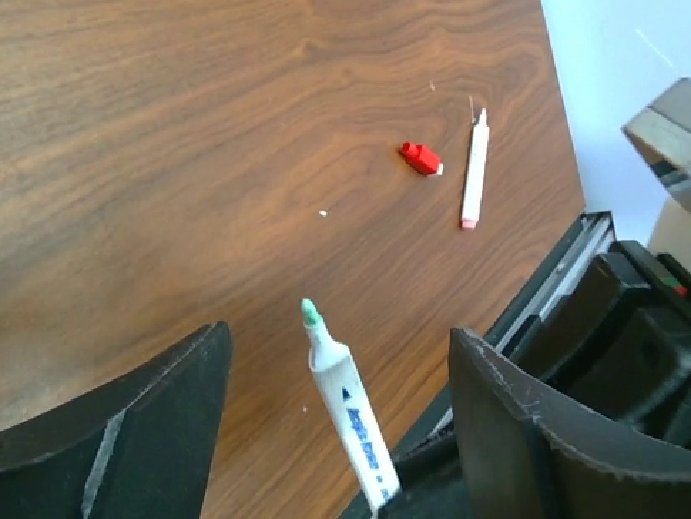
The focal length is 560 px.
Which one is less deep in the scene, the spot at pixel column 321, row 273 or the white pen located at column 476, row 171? spot at pixel column 321, row 273
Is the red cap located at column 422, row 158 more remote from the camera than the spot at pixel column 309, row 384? yes
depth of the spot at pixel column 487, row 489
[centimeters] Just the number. 10.3
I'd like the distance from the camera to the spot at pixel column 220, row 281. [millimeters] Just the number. 272
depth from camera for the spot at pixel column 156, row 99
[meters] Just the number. 0.252
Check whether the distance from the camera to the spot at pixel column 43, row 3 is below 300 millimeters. yes
